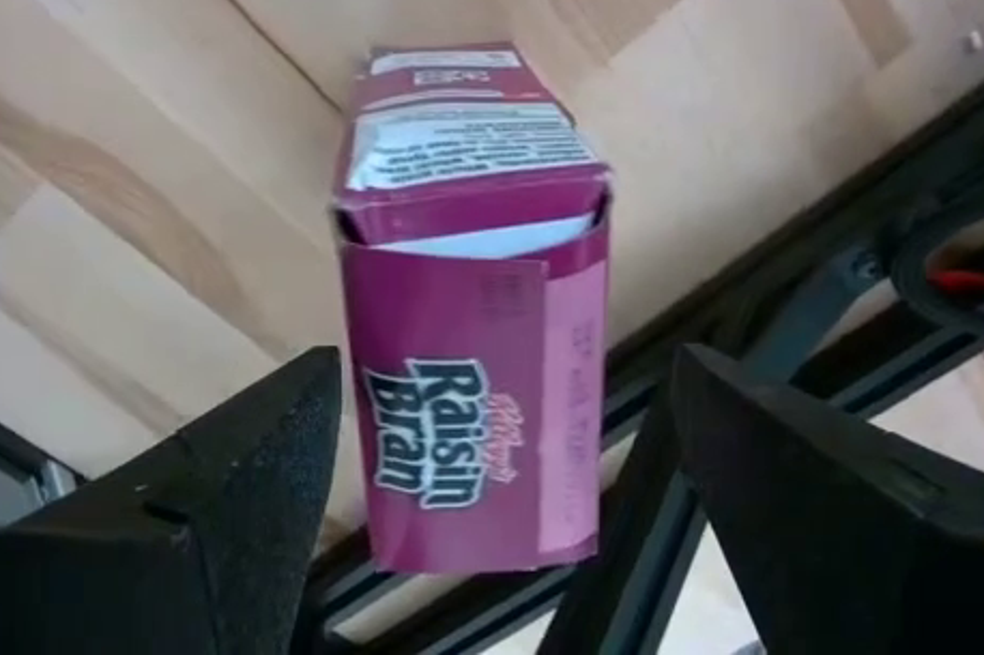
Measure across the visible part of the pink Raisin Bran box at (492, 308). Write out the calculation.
Physical span ≈ 3.7 cm
Edges: (344, 314), (604, 304)
Span in the image = √((604 - 344)² + (314 - 304)²) = 260 px
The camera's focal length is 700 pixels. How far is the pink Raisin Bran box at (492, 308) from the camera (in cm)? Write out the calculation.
Distance = focal length · physical span / span in the image = 700 · 3.7 / 260 = 10.0 cm
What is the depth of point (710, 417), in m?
0.093
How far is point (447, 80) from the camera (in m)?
0.151
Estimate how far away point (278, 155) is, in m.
0.216
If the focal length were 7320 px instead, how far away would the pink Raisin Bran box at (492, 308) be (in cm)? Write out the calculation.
Distance = focal length · physical span / span in the image = 7320 · 3.7 / 260 = 104.2 cm
